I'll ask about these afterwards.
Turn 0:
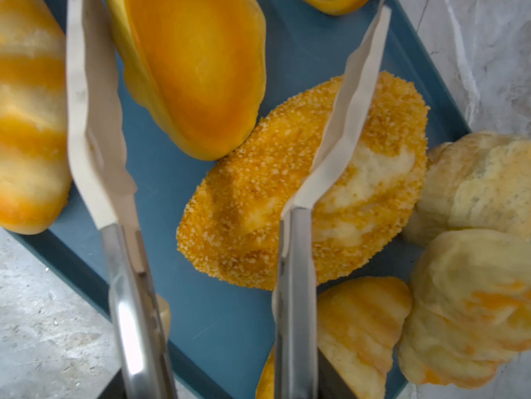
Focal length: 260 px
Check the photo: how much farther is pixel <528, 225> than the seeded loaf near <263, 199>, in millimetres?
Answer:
75
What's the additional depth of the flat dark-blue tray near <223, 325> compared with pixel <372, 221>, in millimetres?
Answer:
42
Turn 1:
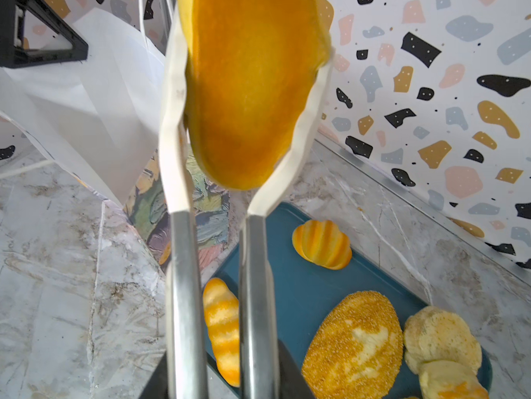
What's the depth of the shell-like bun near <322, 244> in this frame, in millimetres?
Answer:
411
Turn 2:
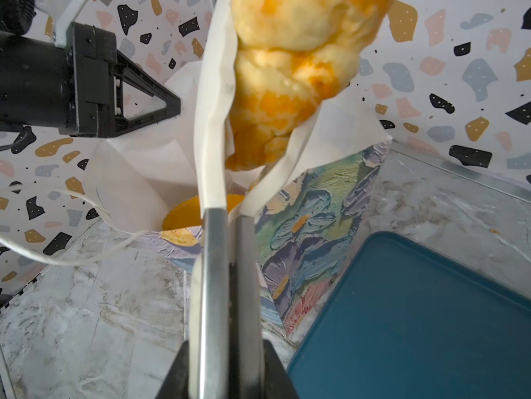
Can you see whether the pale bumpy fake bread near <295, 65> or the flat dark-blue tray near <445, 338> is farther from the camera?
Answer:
flat dark-blue tray
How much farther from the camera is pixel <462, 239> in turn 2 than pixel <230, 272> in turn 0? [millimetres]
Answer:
286
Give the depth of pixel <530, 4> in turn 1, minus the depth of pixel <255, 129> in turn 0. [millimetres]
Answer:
193
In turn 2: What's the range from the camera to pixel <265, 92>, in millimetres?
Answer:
96
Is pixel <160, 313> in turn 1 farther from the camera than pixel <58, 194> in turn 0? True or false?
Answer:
true
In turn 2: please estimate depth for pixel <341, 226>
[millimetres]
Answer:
256
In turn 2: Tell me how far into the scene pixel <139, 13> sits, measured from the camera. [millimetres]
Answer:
472
